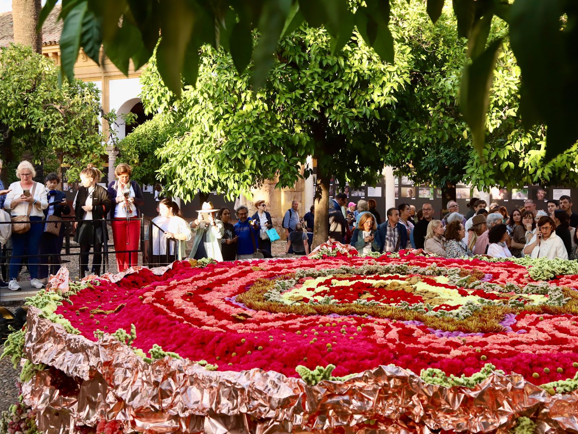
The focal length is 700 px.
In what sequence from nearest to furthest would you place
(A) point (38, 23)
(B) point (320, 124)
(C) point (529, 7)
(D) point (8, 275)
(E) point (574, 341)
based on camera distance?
(C) point (529, 7) < (A) point (38, 23) < (E) point (574, 341) < (D) point (8, 275) < (B) point (320, 124)

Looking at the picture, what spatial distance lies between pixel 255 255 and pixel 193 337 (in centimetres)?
710

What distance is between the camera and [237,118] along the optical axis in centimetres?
983

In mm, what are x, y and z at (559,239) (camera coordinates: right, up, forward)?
(2968, -245, 7706)

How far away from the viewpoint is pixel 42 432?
166 inches

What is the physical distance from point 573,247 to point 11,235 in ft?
22.9

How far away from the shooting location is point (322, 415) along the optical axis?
10.0 ft

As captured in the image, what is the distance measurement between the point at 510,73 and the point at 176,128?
7.84 meters

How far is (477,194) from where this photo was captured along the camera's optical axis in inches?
951

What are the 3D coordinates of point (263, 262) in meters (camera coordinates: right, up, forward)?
(-0.26, -0.45, 6.97)

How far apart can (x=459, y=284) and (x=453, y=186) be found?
14008 millimetres

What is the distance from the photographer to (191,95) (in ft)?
33.2

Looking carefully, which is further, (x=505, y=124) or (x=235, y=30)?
(x=505, y=124)

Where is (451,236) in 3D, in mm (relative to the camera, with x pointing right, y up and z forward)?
(1814, -213, 7853)

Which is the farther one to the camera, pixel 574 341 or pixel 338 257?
pixel 338 257

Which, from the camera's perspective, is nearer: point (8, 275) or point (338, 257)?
point (338, 257)

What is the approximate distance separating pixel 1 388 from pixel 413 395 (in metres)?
4.53

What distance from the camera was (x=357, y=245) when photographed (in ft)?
32.1

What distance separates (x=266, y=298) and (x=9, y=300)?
432 cm

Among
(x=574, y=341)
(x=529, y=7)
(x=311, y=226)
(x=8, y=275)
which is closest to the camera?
(x=529, y=7)

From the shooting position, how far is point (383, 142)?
11.3 m

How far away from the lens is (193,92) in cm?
992

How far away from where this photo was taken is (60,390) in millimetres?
4047
